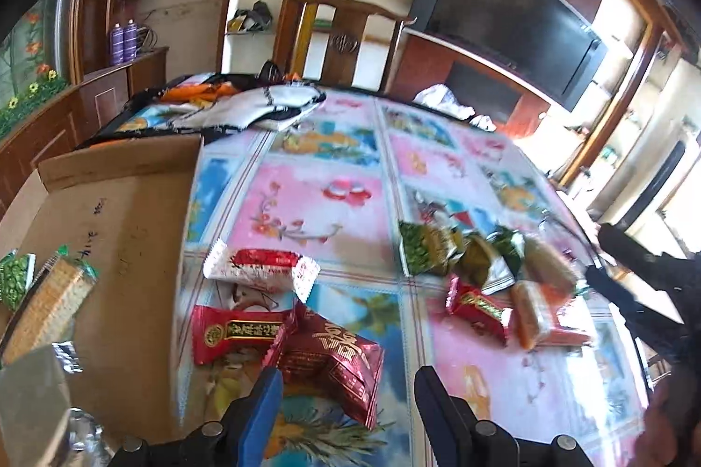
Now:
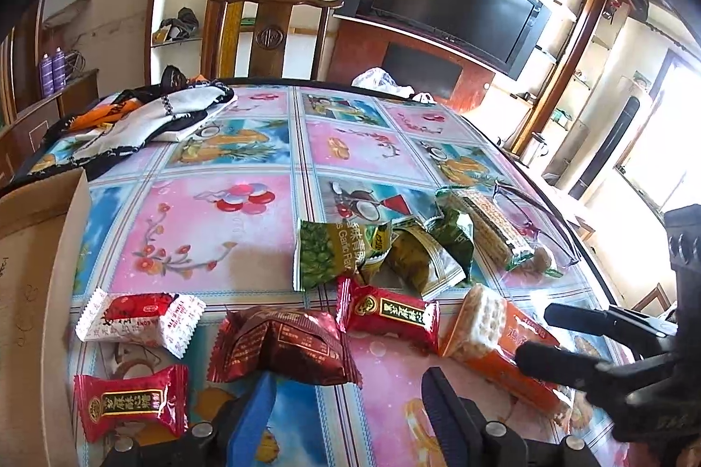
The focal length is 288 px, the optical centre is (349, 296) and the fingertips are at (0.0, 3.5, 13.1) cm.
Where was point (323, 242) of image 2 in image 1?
[418, 239]
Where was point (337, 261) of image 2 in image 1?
[432, 256]
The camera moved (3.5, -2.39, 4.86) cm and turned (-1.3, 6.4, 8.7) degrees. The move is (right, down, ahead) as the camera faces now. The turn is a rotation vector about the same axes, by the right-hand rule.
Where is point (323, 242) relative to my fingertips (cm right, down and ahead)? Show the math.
In image 1: (418, 239)
Lens distortion: small
Corrected for the turn = (418, 239) rotated by (1.3, -6.4, -8.7) degrees = (375, 226)
Parallax in x = 375 - 323 = 52 px
Pixels from centre = 375 - 349 = 26 px
Depth = (focal length * move right - pixels from centre * move ahead) / parallax = (288 * 3.5 - 26 * 4.86) / 52 = (1008 - 126.36) / 52 = 881.64 / 52 = 17.0 cm
Right of the camera = (x - centre x) * depth / focal length = (323 - 349) * 17.0 / 288 = -1.5 cm
Down from the camera = (y - centre y) * depth / focal length = (242 - 296) * 17.0 / 288 = -3.2 cm
Offset = (right, down, depth) - fingertips = (-1.5, -3.2, 17.0) - (0.0, 3.5, 13.1) = (-1.5, -6.7, 3.9) cm
Is that point where the fingertips would close? no
